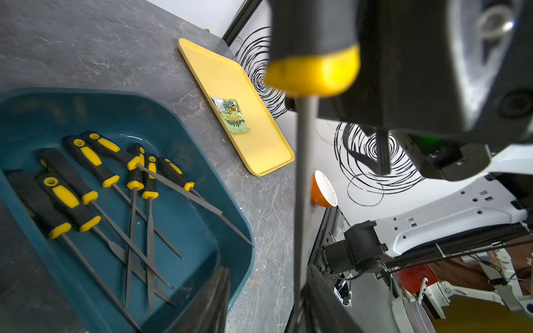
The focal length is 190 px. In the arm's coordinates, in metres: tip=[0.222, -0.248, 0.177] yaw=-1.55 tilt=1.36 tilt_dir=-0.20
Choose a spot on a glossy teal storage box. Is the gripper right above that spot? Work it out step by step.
Glossy teal storage box: pixel (45, 109)
Where the gripper would land: (141, 320)
Offset right in the image ≈ -0.157 m
Offset up in the image ≈ 0.128 m
Image right, in the arm's axes = (cos(yaw), sin(yaw)) = (cos(-1.55), sin(-1.55)) = (0.021, -1.000)
Image up, in the arm's axes = (-sin(yaw), cos(yaw)) = (1.000, 0.021)
Move = offset right × image right + offset up × image up = -0.157 × (0.021, -1.000) + 0.128 × (1.000, 0.021) = (0.125, 0.160) m
Goal = tip + move = (0.222, -0.248) + (0.125, 0.160) = (0.347, -0.088) m
Length of the move = √(0.125² + 0.160²) = 0.203 m
Lined up (within 0.02 m)? 0.203 ≥ 0.02, so no
